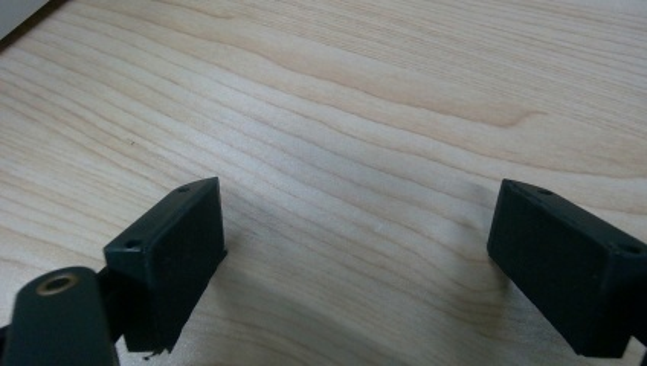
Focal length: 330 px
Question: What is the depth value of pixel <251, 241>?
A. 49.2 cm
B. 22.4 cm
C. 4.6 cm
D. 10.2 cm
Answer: D. 10.2 cm

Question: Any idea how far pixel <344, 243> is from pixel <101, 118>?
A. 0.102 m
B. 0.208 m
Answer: A. 0.102 m

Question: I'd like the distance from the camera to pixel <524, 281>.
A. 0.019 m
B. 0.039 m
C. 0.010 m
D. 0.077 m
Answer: D. 0.077 m

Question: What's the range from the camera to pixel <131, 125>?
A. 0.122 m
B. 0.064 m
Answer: A. 0.122 m

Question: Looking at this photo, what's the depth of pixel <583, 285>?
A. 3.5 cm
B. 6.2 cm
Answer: B. 6.2 cm

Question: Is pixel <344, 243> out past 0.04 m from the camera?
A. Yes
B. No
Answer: A. Yes

